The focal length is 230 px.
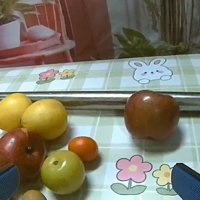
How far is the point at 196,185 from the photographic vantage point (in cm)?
10.1

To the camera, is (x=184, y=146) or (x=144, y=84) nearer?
(x=184, y=146)

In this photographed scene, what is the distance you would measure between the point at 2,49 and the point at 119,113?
521 mm

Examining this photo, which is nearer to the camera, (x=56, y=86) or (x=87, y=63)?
(x=56, y=86)

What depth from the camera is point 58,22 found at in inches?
25.09

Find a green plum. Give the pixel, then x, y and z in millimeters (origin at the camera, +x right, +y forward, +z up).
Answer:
(62, 172), at (-38, 228, -73)

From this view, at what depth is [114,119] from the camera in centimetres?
33.0

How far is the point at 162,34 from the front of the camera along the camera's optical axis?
62.8 centimetres

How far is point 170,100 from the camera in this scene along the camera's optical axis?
0.861 feet

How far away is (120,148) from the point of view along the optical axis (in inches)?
11.32

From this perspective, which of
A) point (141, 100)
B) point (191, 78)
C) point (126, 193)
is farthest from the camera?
point (191, 78)

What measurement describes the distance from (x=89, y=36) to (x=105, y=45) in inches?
2.10

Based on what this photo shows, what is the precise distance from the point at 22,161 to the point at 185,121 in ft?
0.695

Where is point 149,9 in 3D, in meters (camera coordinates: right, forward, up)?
(0.132, 0.589, 0.243)

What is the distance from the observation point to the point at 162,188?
0.234 meters

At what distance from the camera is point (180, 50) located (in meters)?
0.644

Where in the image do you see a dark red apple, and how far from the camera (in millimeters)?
[151,115], 256 millimeters

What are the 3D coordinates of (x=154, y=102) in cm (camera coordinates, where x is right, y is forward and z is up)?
(6.1, 25.9, -0.3)

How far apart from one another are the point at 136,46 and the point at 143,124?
1.458ft
